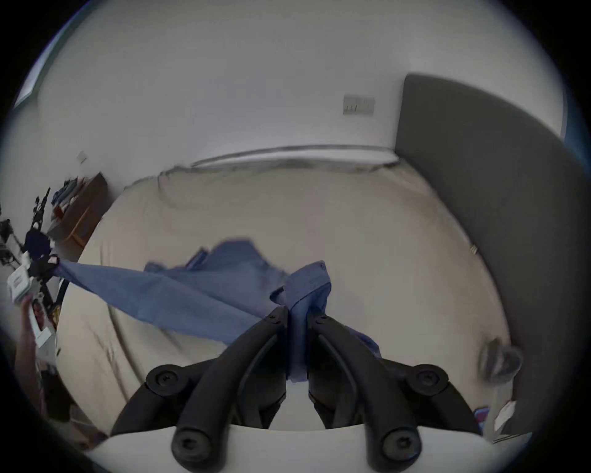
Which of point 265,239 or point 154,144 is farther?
point 154,144

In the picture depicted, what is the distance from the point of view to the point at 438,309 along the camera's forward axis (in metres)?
0.308

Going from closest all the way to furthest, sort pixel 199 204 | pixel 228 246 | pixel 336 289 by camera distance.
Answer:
pixel 336 289
pixel 228 246
pixel 199 204

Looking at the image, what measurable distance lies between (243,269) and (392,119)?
1060mm

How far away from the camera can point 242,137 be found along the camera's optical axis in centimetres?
84.3

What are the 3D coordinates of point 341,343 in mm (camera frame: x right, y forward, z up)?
(21, 69, -48)

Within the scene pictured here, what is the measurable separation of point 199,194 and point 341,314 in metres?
0.708

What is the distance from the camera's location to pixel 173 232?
53.7cm

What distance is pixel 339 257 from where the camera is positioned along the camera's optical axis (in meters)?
0.434

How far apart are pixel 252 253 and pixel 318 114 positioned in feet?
2.567

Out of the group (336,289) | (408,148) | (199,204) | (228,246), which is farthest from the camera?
(408,148)

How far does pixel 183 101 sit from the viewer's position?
24.28 inches

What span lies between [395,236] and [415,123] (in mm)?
637

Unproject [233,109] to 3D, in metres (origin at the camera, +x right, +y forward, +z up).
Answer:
(-0.318, 0.710, 0.654)

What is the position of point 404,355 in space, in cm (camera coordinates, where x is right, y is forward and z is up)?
(22.5, 26.2, -24.4)

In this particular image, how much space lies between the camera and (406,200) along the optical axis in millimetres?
564

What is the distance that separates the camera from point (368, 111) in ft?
2.398

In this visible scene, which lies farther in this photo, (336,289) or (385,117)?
(385,117)

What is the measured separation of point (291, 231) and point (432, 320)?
17.43 inches

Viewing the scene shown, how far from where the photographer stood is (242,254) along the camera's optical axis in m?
0.450

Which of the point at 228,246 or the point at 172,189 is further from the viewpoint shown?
the point at 172,189

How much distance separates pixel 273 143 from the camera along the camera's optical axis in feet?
2.923

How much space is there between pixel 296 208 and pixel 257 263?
0.233 m
